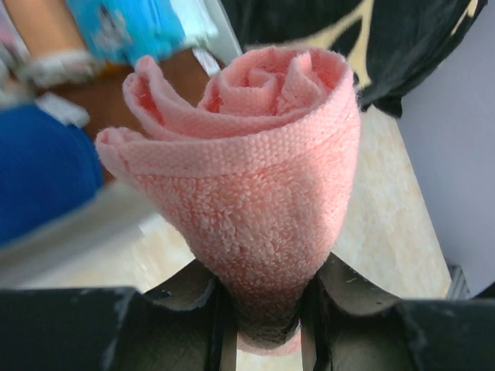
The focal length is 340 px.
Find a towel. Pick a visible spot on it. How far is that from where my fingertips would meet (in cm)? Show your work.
Where the fingertips would meet: pixel (270, 230), depth ≈ 14.9 cm
Towel: pixel (241, 163), depth ≈ 6.6 cm
Forward = object depth − fingertip depth = 6.6 − 14.9 = -8.3 cm
Right of the fingertips ≈ -0.6 cm
Down from the fingertips ≈ -2.4 cm
Distance = √(forward² + right² + down²) = √((-8.3)² + (-0.6)² + (-2.4)²) = 8.7 cm
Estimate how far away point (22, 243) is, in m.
0.221
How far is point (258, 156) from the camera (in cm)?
6.6
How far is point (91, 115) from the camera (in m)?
0.230
